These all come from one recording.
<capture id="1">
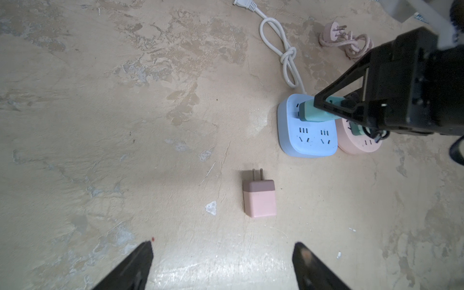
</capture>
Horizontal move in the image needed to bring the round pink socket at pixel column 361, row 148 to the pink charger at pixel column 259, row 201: left.
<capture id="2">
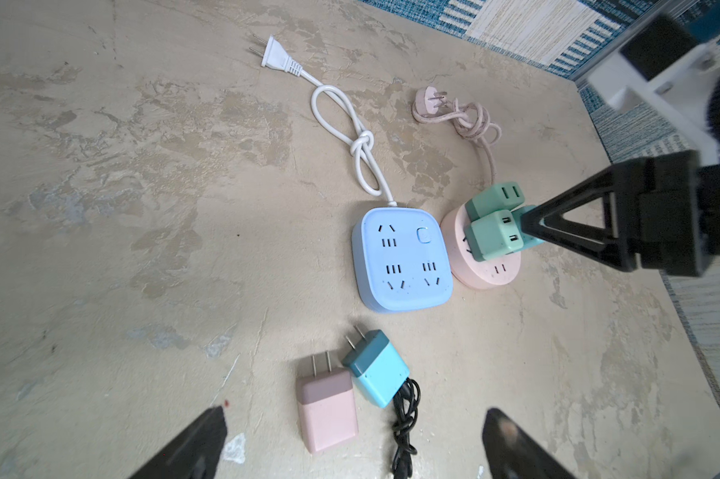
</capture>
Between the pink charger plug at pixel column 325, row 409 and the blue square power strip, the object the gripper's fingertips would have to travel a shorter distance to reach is the pink charger plug.
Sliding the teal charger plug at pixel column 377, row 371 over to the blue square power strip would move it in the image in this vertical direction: up.
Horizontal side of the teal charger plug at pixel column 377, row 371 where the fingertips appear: left
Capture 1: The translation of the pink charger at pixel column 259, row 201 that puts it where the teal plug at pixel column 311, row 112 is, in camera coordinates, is 8 cm right, 11 cm up and 1 cm forward.
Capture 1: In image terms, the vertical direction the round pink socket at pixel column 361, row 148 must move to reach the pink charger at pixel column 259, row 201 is down.
